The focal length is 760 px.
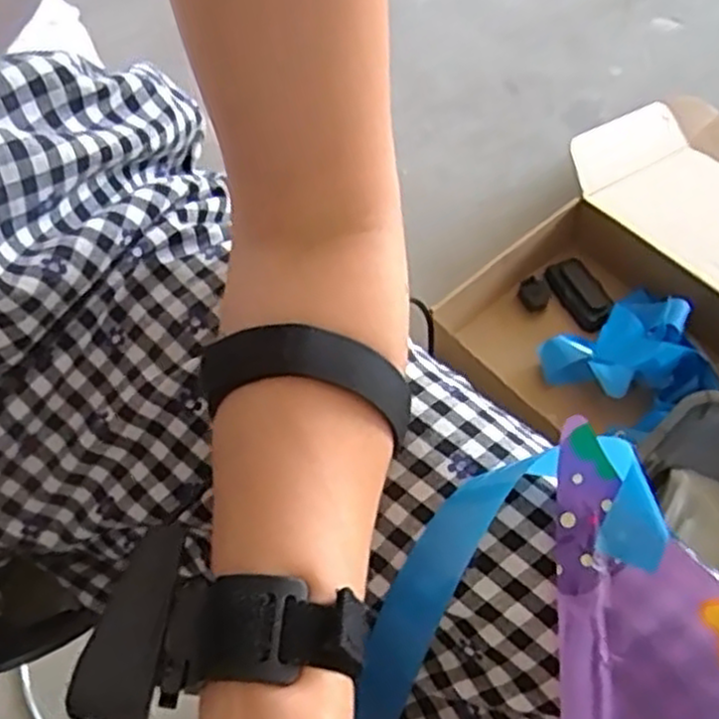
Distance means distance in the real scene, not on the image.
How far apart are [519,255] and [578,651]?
818 mm

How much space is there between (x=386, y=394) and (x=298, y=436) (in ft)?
0.13

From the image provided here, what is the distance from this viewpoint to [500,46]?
134.1 centimetres

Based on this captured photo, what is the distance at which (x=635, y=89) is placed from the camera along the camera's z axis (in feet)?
3.94

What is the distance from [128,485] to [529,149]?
998mm

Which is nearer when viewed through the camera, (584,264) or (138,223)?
(138,223)

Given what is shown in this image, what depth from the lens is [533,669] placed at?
0.28 m

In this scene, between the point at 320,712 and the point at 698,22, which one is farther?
the point at 698,22

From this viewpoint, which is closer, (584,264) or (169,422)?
(169,422)

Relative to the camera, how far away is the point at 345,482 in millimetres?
273

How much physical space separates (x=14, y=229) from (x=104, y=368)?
7.0 cm

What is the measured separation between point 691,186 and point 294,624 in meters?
1.03

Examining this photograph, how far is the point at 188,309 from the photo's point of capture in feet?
1.17

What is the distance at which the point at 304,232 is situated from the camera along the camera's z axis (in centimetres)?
30.2

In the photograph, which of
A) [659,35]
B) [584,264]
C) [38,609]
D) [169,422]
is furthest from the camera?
[659,35]

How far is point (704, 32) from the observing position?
4.132 feet

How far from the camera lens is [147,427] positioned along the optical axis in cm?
34.6

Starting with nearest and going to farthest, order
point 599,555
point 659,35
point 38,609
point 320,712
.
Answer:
point 320,712, point 599,555, point 38,609, point 659,35

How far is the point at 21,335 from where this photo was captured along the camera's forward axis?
329mm

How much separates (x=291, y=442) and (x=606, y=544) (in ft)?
0.41

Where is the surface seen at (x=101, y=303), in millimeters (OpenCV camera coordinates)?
(-117, -23, 354)

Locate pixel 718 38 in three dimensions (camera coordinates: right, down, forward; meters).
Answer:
(0.559, -0.489, 1.259)

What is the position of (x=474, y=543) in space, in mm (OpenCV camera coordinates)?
(45, 73, 289)
